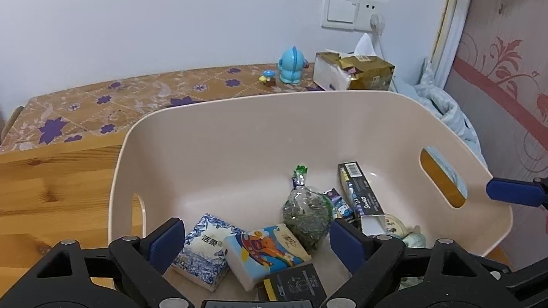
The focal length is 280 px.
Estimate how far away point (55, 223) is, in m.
0.27
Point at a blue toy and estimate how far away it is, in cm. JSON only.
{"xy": [291, 65], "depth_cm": 51.1}
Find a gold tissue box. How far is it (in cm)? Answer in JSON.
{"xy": [353, 74], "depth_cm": 46.2}
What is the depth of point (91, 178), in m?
0.33
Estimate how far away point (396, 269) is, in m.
0.08
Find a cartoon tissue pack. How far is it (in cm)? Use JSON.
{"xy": [268, 255], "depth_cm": 22.6}
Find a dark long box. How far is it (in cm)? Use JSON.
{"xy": [361, 198], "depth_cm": 26.2}
